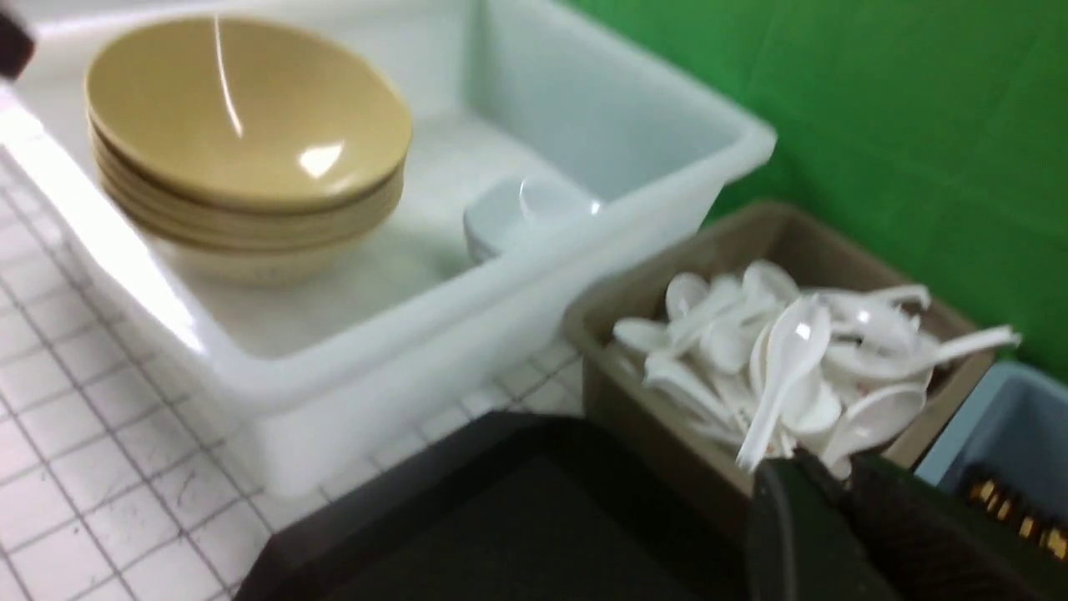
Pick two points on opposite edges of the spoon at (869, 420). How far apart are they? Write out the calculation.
True size ≈ 3.3 cm
Opposite edges: (856, 404), (887, 442)
Size in the image = sqrt((887 - 856)^2 + (442 - 404)^2) = 49 px
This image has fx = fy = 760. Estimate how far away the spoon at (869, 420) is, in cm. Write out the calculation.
Depth = focal length * true size / size in the image = 760 * 3.3 / 49 = 51.2 cm
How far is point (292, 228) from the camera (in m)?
0.506
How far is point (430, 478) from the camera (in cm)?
48.3
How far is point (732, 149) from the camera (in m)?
0.641
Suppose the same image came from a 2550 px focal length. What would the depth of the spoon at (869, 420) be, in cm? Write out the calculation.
Depth = focal length * true size / size in the image = 2550 * 3.3 / 49 = 171.7 cm
